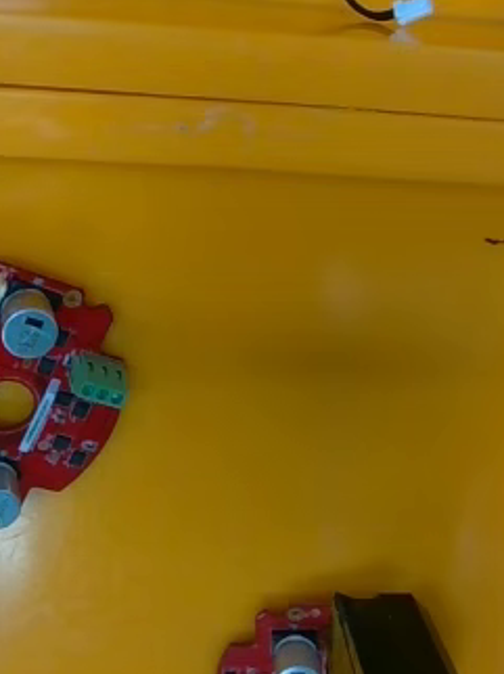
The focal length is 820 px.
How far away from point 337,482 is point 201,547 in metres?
0.05

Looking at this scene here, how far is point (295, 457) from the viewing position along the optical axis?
29.8 cm

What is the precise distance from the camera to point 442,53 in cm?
18.1

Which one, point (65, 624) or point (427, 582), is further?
point (427, 582)

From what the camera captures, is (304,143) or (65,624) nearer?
(304,143)

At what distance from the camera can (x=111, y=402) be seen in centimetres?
25.7

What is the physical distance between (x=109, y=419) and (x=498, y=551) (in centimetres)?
16.0

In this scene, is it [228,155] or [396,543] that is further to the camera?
[396,543]

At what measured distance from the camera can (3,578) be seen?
0.982 feet

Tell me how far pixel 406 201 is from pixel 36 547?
0.572 ft

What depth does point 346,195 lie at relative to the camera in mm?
259

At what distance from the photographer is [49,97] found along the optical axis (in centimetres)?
16.9

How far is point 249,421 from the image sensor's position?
28.8 centimetres

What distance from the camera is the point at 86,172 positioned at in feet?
0.79

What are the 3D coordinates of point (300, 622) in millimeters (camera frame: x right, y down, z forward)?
(17, 104, 321)

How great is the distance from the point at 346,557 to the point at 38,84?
0.719 feet

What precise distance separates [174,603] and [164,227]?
147 millimetres

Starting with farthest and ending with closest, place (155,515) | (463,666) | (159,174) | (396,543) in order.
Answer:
1. (463,666)
2. (396,543)
3. (155,515)
4. (159,174)

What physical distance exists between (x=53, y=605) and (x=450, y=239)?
19.2cm

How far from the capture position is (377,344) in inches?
11.18

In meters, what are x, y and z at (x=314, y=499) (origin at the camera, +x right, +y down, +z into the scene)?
(0.022, 0.057, 0.307)

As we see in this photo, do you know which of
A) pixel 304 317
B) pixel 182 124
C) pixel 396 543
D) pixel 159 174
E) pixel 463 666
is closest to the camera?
pixel 182 124

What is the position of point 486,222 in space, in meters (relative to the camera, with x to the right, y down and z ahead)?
(0.075, -0.037, 0.272)
